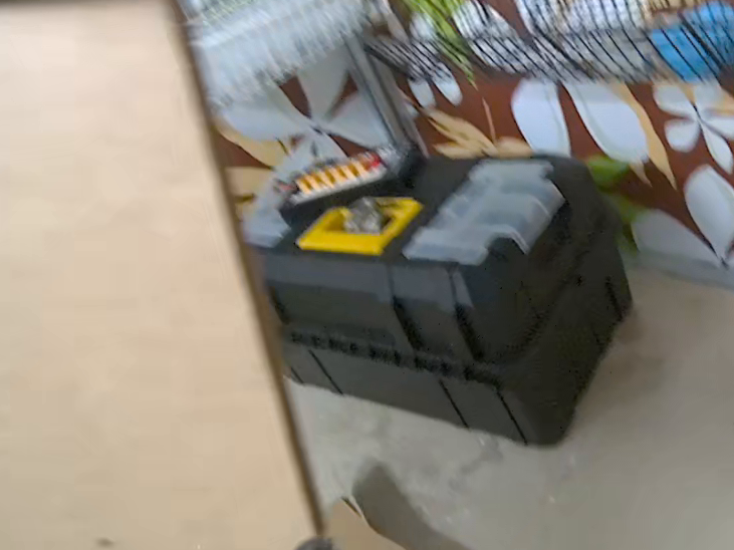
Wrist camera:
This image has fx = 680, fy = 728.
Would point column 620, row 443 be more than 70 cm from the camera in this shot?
No
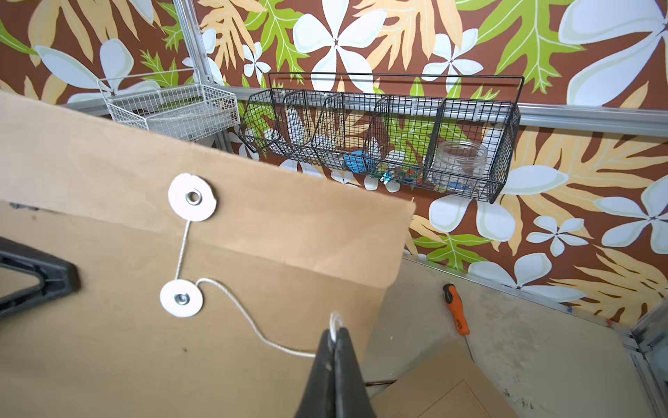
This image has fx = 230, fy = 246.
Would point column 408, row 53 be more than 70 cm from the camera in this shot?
No
